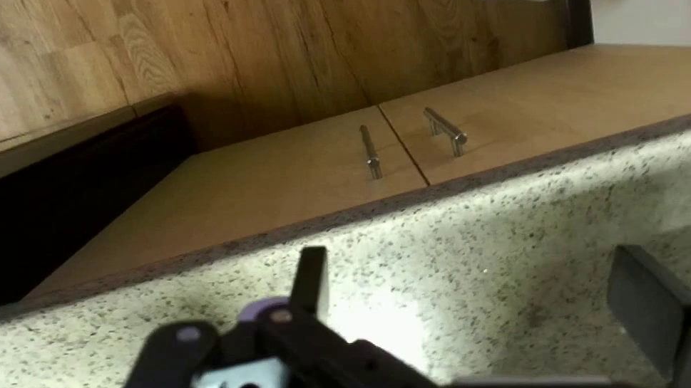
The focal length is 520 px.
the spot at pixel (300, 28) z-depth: 110 cm.
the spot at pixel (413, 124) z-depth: 78 cm.
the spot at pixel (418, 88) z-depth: 114 cm.
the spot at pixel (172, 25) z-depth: 109 cm.
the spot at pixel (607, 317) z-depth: 38 cm.
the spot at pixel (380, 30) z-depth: 110 cm.
